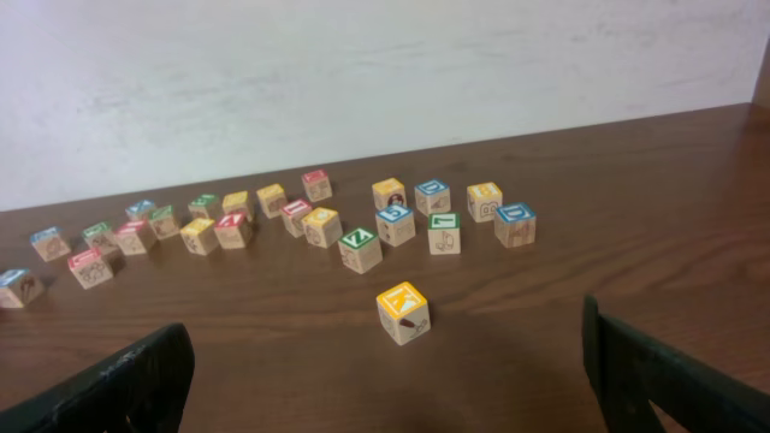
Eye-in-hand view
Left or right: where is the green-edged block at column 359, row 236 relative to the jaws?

Left for the green-edged block at column 359, row 236.

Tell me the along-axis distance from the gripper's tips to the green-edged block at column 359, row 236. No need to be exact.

27 centimetres forward.

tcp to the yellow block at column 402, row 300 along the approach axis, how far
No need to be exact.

18 centimetres in the pointing direction.

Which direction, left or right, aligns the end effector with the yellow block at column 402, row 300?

That's right.

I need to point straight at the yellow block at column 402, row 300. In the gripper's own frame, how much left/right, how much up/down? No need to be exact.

Move the gripper 2 centimetres right and 11 centimetres down.

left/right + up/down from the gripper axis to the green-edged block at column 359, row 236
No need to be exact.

It's 2 centimetres left and 11 centimetres down.

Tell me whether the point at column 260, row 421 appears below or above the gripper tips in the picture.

In the picture, the point at column 260, row 421 is below the gripper tips.

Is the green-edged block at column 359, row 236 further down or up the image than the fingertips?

The green-edged block at column 359, row 236 is further up in the image.

